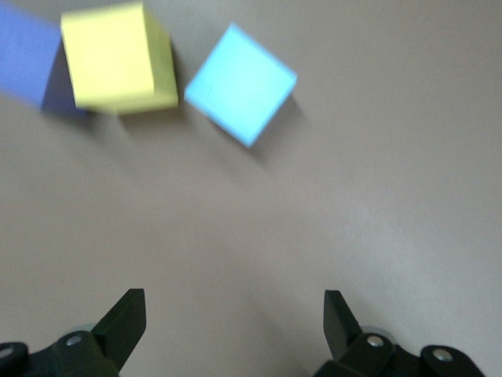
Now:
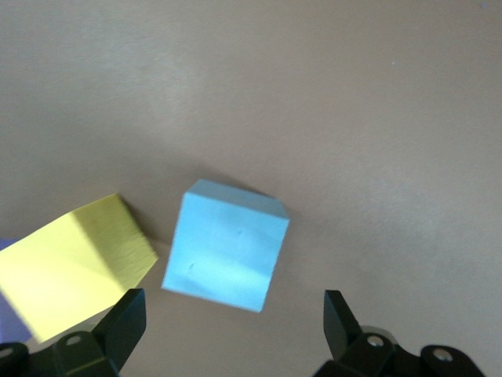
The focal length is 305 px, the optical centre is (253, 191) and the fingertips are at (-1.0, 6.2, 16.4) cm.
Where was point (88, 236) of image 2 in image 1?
[146, 36]
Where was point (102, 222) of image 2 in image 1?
[155, 41]
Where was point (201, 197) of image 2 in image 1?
[240, 37]
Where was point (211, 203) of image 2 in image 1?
[245, 44]
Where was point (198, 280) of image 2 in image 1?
[212, 98]
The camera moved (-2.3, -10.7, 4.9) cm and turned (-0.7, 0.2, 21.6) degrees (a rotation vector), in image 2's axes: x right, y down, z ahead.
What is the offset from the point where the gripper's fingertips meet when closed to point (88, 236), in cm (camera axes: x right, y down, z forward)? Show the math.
In image 1: (146, 36)
Lens distortion: small
Without the rotation = (146, 36) rotated by (0.7, -0.2, -21.6) degrees = (94, 82)
Shift in y = 82 - 236 = -154 px
Pixels from centre = 82 - 191 = -109 px
Depth = (focal length * move down - pixels from centre * move ahead) / shift = (305 * (-10.7) - (-109) * 4.9) / (-154) = (-3263.5 - (-534.1)) / (-154) = -2729.4 / (-154) = 17.7 cm
Right of the camera = (x - centre x) * depth / focal length = (88 - 253) * 17.7 / 305 = -9.6 cm
Down from the camera = (y - centre y) * depth / focal length = (236 - 191) * 17.7 / 305 = 2.6 cm
From the fingertips = (right, down, depth) - fingertips = (-9.6, 2.6, 17.7) - (-1.0, 6.2, 16.4) = (-8.6, -3.6, 1.3) cm
If I closed now, would that point be between the fingertips? no
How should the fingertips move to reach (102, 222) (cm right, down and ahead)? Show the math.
In image 1: (155, 41)
Lens distortion: small
Without the rotation = (155, 41) rotated by (0.7, -0.2, -21.6) degrees = (104, 83)
Shift in y = 83 - 222 = -139 px
Pixels from centre = 83 - 191 = -108 px
Depth = (focal length * move down - pixels from centre * move ahead) / shift = (305 * (-10.7) - (-108) * 4.9) / (-139) = (-3263.5 - (-529.2)) / (-139) = -2734.3 / (-139) = 19.7 cm
Right of the camera = (x - centre x) * depth / focal length = (102 - 253) * 19.7 / 305 = -9.8 cm
Down from the camera = (y - centre y) * depth / focal length = (222 - 191) * 19.7 / 305 = 2.0 cm
From the fingertips = (right, down, depth) - fingertips = (-9.8, 2.0, 19.7) - (-1.0, 6.2, 16.4) = (-8.8, -4.2, 3.3) cm
If I closed now, would that point be between the fingertips? no
